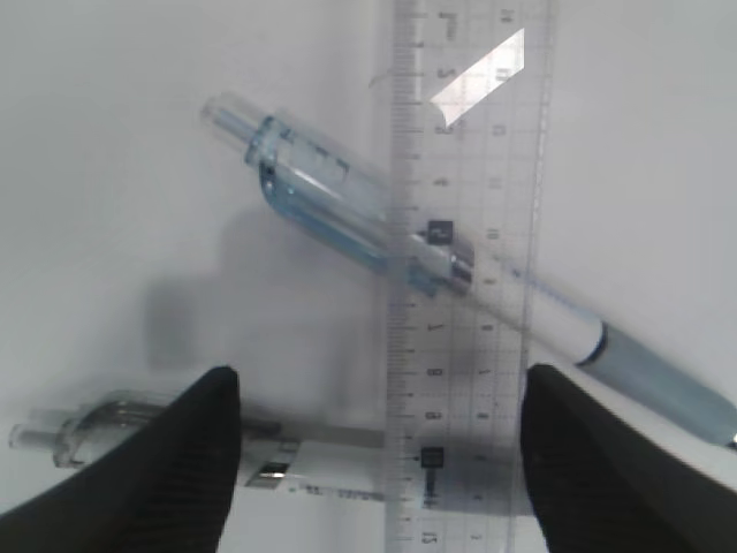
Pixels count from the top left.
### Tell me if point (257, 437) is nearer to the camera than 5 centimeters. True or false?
False.

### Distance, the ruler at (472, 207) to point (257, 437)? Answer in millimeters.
71

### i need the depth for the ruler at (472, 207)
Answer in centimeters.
10.9

